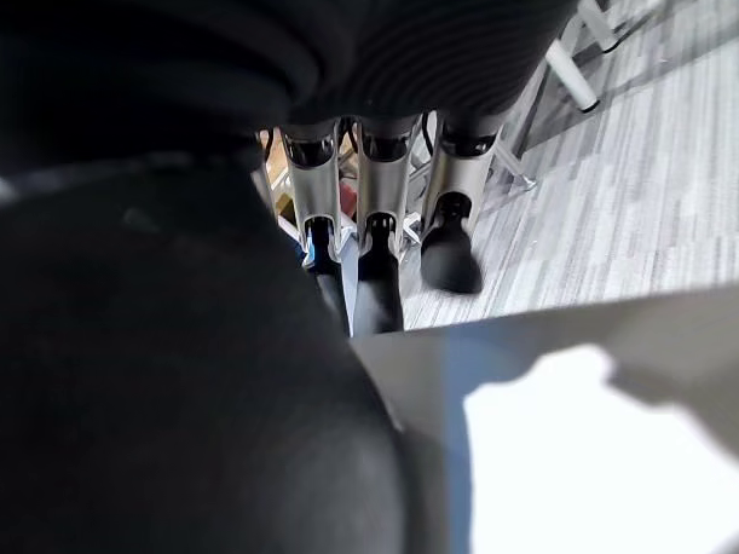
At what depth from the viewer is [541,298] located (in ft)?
2.94

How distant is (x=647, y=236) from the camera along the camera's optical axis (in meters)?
0.78

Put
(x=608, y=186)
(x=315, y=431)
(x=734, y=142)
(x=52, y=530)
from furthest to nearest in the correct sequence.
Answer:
(x=608, y=186) > (x=734, y=142) > (x=315, y=431) > (x=52, y=530)

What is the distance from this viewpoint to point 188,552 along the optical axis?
45mm

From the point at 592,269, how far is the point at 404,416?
92.1 centimetres

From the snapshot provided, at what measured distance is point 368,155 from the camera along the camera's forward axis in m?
0.12

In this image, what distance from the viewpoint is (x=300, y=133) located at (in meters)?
0.10

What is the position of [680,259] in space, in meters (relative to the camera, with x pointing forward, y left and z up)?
(0.701, -0.585, 0.032)

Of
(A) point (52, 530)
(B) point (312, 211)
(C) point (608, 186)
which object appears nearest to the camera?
(A) point (52, 530)

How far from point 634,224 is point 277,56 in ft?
3.22

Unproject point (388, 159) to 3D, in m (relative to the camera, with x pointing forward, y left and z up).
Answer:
(0.123, -0.006, 0.039)

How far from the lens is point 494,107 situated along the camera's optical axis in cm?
7.4

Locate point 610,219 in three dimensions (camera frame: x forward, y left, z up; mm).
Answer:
(880, -566, 133)

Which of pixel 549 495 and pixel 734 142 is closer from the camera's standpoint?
pixel 549 495

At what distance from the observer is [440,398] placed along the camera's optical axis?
6.4 centimetres

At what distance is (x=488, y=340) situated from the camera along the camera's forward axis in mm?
67

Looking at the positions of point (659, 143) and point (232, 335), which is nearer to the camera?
point (232, 335)

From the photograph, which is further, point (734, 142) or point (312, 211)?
point (734, 142)

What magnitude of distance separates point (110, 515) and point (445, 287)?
0.09 meters

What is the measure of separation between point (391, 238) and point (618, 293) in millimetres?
800

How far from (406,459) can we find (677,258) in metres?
0.87

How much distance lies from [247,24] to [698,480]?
0.08 meters

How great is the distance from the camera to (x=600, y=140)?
1.05 m
